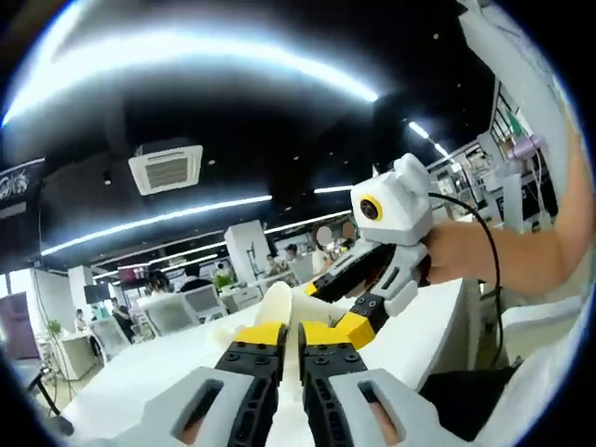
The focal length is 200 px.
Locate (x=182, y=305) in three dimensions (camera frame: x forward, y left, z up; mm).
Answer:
(1213, 841, -539)

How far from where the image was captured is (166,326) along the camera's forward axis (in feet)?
3.925

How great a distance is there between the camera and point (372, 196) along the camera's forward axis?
173mm

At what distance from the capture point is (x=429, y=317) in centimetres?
31.5

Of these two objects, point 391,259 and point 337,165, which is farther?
point 337,165

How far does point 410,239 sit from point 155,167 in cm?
253.6

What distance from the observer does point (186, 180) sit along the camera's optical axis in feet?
7.962

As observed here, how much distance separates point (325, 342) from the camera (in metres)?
0.083

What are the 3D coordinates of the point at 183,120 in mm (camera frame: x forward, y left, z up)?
(1685, 1253, 1259)

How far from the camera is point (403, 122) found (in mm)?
3037

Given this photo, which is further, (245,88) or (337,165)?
(337,165)

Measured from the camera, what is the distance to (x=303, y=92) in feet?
6.328

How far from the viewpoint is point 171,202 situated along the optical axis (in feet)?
10.365

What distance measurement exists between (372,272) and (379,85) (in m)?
2.950

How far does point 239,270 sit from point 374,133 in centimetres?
444.5

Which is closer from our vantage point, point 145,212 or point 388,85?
point 388,85

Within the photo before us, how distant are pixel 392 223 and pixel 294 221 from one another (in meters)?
5.220
